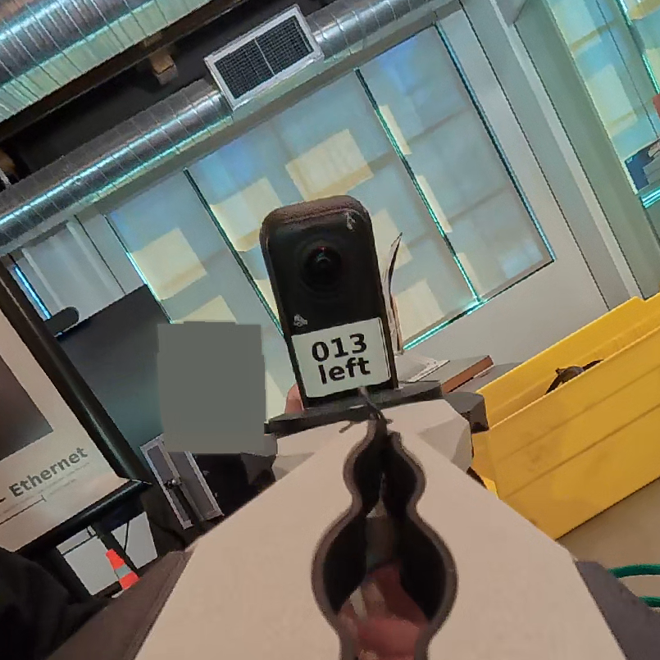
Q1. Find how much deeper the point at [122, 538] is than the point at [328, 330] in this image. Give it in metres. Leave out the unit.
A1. 3.72

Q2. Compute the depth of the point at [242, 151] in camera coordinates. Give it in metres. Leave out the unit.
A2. 5.57

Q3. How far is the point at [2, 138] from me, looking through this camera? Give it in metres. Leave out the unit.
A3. 4.63

